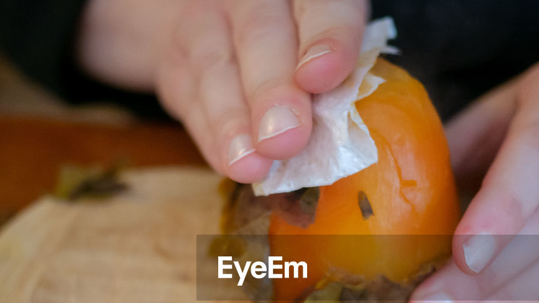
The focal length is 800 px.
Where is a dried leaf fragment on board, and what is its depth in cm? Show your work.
Pixel: (90, 181)
Edges: (56, 185), (127, 184)
Size in the image = sqrt((127 - 56)^2 + (185 - 184)^2) = 71 px
True size ≈ 2.9 cm
Distance from the camera = focal length * true size / size in the image = 800 * 2.9 / 71 = 32.7 cm
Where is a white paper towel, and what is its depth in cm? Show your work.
Pixel: (336, 126)
Edges: (295, 190), (392, 20)
Size in the image = sqrt((392 - 295)^2 + (190 - 20)^2) = 196 px
True size ≈ 5.6 cm
Distance from the camera = focal length * true size / size in the image = 800 * 5.6 / 196 = 22.9 cm
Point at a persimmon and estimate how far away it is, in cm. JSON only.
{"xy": [368, 211], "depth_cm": 23.3}
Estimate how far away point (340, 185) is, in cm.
23.3
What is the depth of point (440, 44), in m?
0.354
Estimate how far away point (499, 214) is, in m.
0.233
